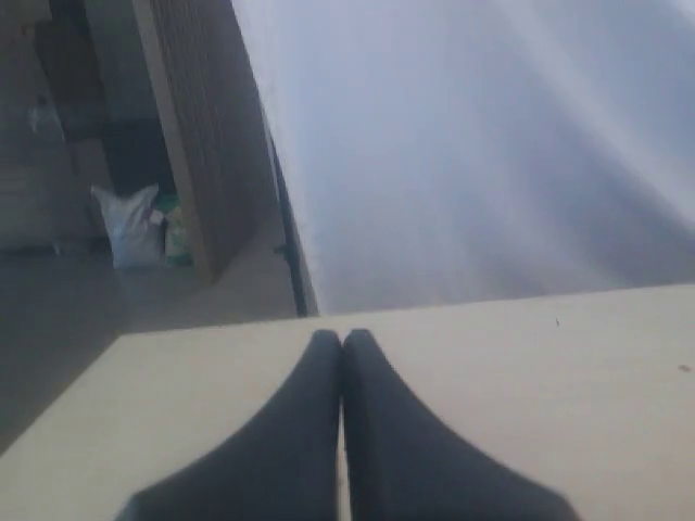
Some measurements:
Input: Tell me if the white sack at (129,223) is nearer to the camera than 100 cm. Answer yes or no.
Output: No
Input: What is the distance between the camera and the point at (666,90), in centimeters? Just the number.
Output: 94.3
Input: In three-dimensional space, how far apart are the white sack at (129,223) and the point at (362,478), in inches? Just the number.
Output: 115.5
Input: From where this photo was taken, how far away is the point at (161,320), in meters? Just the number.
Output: 2.188
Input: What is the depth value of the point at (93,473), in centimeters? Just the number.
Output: 46.8
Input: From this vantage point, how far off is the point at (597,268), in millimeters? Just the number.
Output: 1097
